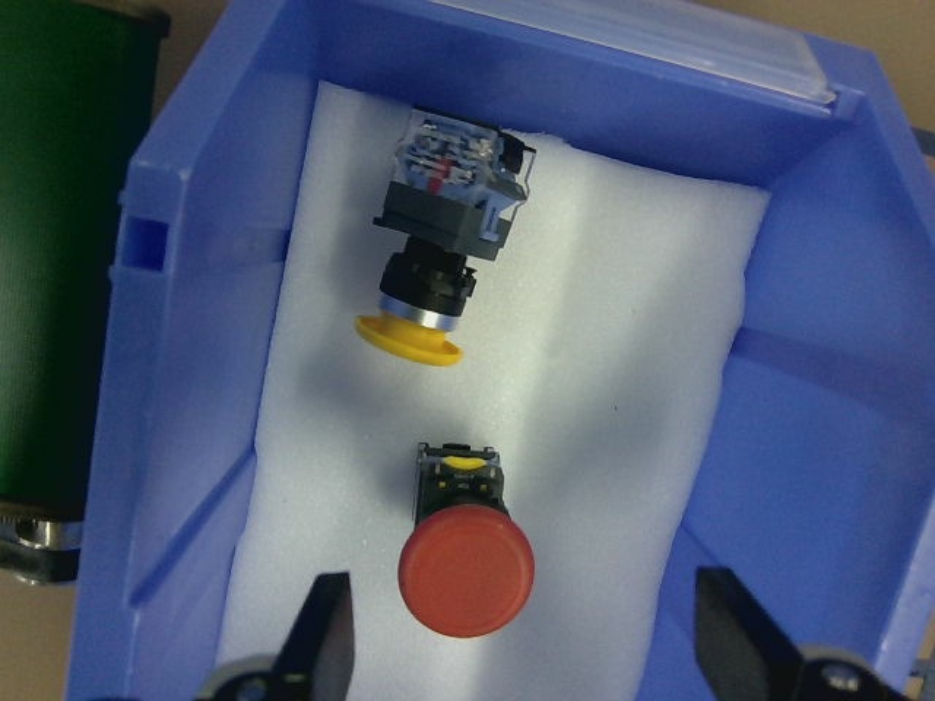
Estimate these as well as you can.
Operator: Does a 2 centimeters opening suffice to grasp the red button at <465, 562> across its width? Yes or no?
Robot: No
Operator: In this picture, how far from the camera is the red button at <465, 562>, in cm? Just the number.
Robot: 18.8
